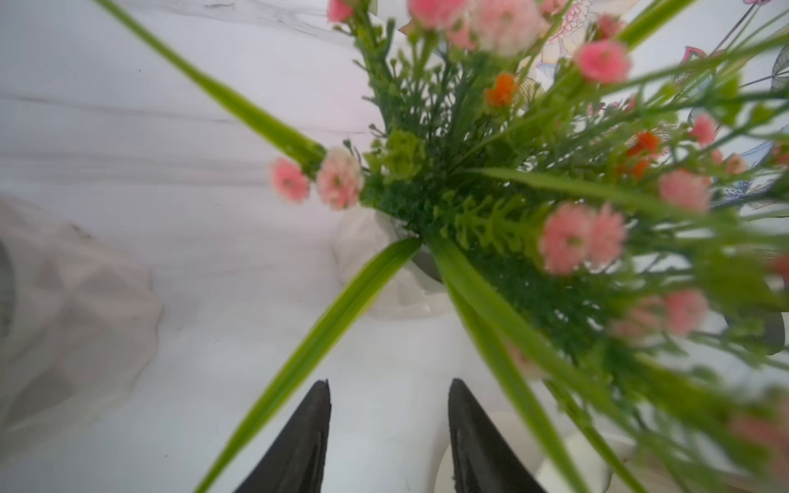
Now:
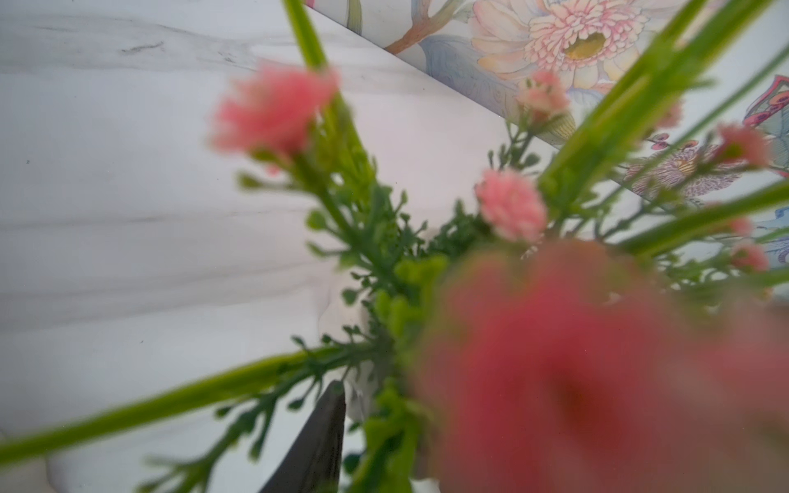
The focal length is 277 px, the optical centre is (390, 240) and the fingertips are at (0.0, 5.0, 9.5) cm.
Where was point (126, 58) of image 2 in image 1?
[208, 11]
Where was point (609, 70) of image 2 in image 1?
[567, 45]
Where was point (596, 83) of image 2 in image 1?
[558, 57]
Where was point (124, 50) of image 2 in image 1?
[206, 5]
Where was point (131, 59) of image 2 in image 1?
[212, 12]
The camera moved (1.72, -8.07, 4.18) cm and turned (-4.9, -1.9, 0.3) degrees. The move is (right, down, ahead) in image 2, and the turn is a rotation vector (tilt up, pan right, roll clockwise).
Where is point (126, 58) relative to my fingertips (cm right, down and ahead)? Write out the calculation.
In image 1: (208, 11)
Lens distortion: small, but non-square pixels can throw off triangulation
Estimated depth ≈ 15.1 cm
Right of the camera ≈ -14.5 cm
Down from the camera ≈ -9.3 cm
From the fingertips = (right, down, depth) - fingertips = (-14.5, -9.3, 15.1) - (0.0, 5.0, 9.5) = (-14.5, -14.3, 5.6) cm
Would closing now pinch that exact spot? no
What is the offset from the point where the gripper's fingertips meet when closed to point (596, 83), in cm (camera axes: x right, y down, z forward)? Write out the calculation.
In image 1: (558, 57)
Lens distortion: small, but non-square pixels can throw off triangulation
Estimated depth ≈ 20.6 cm
Right of the camera ≈ 15.4 cm
Down from the camera ≈ -11.0 cm
From the fingertips = (right, down, depth) - fingertips = (15.4, -11.0, 20.6) - (0.0, 5.0, 9.5) = (15.4, -16.0, 11.1) cm
Would closing now pinch that exact spot? no
